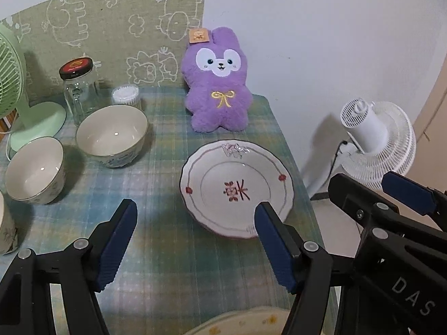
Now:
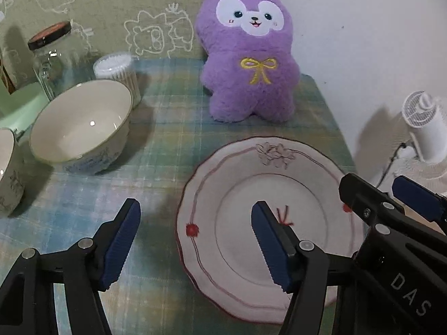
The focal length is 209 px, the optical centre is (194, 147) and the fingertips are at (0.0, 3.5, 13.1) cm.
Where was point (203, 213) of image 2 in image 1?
[194, 182]
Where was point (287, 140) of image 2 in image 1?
[241, 141]
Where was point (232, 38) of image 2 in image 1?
[206, 78]
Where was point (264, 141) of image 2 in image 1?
[227, 142]
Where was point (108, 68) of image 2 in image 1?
[124, 97]
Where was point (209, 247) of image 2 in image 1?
[199, 199]
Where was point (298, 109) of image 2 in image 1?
[252, 122]
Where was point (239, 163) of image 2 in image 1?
[212, 155]
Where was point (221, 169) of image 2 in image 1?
[201, 158]
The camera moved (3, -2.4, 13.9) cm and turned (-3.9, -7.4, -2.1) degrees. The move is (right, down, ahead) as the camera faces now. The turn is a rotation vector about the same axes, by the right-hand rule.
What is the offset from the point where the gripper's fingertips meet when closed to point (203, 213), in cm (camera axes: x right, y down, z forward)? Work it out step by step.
Match in image 1: (194, 182)
Lens distortion: small
Corrected for the turn = (194, 182) rotated by (3.9, 7.4, 2.1) degrees = (220, 168)
Disparity in y = 168 - 213 = -45 px
Pixels from centre = 168 - 147 = 21 px
Depth = (focal length * move down - pixels from centre * move ahead) / disparity = (209 * (-2.4) - 21 * 13.9) / (-45) = (-501.6 - 291.9) / (-45) = -793.5 / (-45) = 17.6 cm
Right of the camera = (x - centre x) * depth / focal length = (203 - 194) * 17.6 / 209 = 0.8 cm
Down from the camera = (y - centre y) * depth / focal length = (213 - 147) * 17.6 / 209 = 5.6 cm
Offset = (right, down, depth) - fingertips = (0.8, 5.6, 17.6) - (0.0, 3.5, 13.1) = (0.8, 2.1, 4.5) cm
Between the fingers? no
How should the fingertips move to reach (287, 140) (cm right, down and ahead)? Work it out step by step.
Match in image 1: (241, 141)
Lens distortion: too large to triangulate
Estimated depth: about 20.3 cm
Right of the camera: about 9.6 cm
Down from the camera: about -0.7 cm
Offset = (right, down, depth) - fingertips = (9.6, -0.7, 20.3) - (0.0, 3.5, 13.1) = (9.6, -4.2, 7.2) cm
Between the fingers? no
